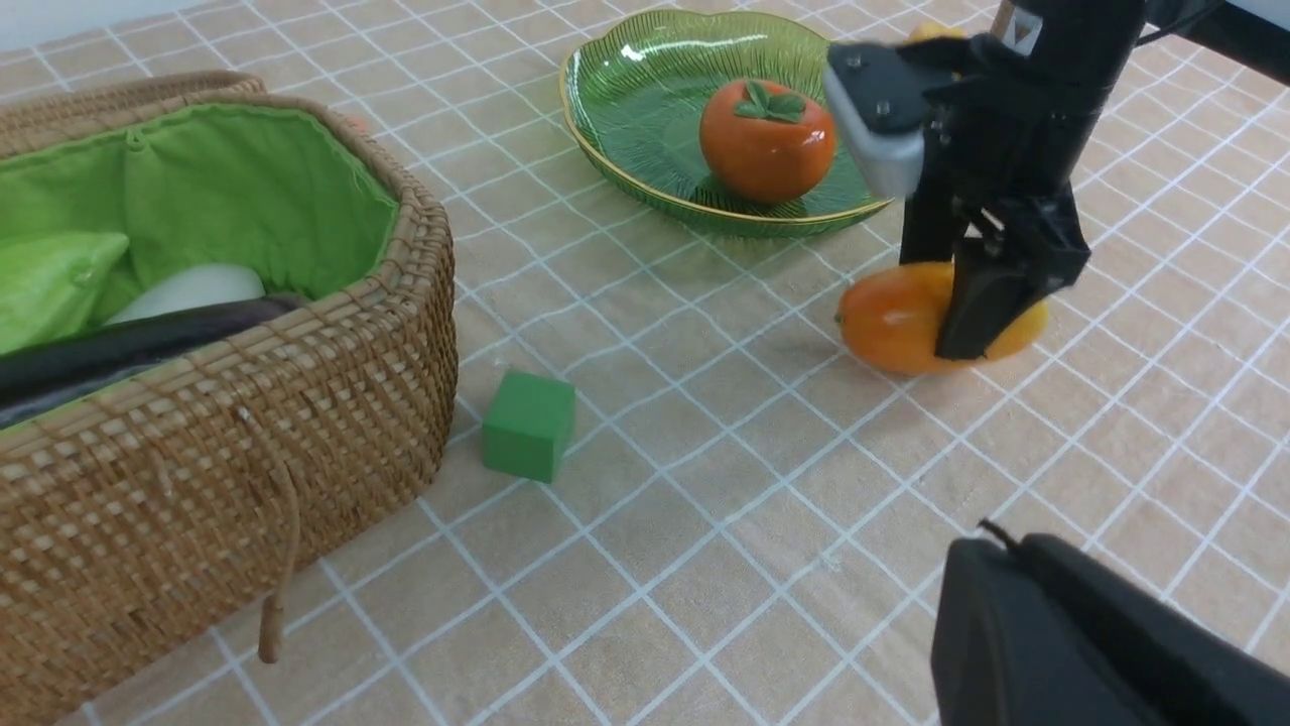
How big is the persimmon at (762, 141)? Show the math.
Real size ≈ 8.9 cm
Edges: (703, 113), (828, 172)
Apparent size = √((828 - 703)² + (172 - 113)²) = 138 px
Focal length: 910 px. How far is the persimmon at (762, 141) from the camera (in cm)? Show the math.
Depth = focal length × real size / apparent size = 910 × 8.9 / 138 = 58.7 cm
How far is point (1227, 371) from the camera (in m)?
0.575
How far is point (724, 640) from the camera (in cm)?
40.4
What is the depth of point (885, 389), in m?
0.529
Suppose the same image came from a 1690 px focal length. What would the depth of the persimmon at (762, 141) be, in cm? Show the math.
Depth = focal length × real size / apparent size = 1690 × 8.9 / 138 = 109.0 cm
